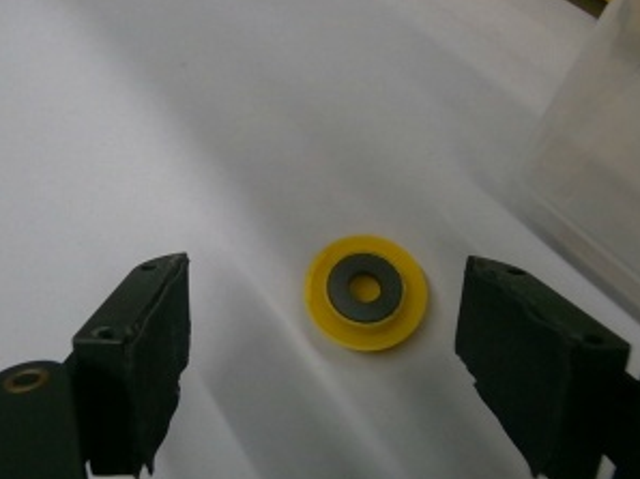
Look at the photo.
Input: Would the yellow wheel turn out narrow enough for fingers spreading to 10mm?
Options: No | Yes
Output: No
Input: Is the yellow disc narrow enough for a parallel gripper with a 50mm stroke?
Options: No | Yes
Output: Yes
